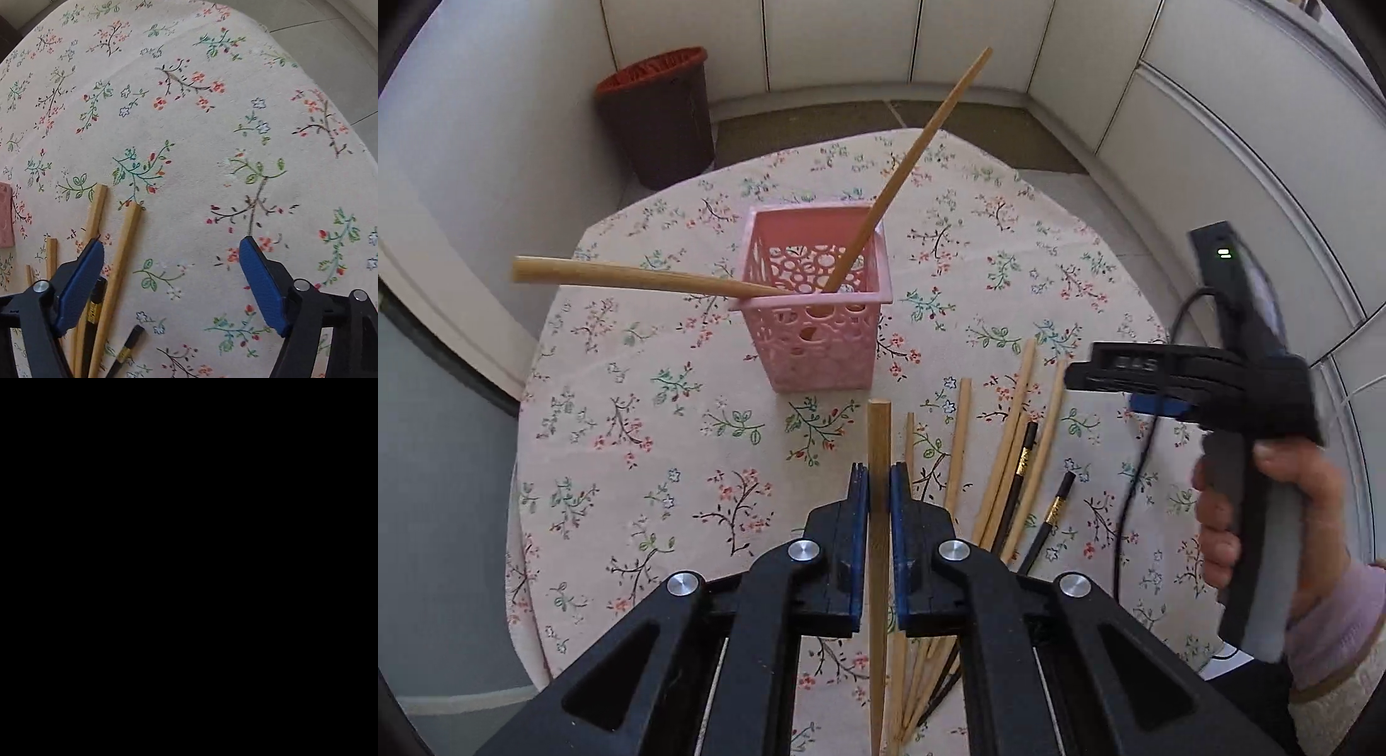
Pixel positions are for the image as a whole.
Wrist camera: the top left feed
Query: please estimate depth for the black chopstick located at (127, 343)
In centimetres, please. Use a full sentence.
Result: The depth of the black chopstick located at (127, 343) is 13.0 cm.
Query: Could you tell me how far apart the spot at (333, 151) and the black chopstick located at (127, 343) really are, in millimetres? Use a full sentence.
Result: A string stretched from the spot at (333, 151) to the black chopstick located at (127, 343) would measure 199 mm.
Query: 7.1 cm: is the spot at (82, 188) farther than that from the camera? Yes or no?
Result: Yes.
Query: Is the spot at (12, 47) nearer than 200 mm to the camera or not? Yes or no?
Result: No.
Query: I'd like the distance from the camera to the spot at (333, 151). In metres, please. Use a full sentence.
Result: From the lens, the spot at (333, 151) is about 0.127 m away.
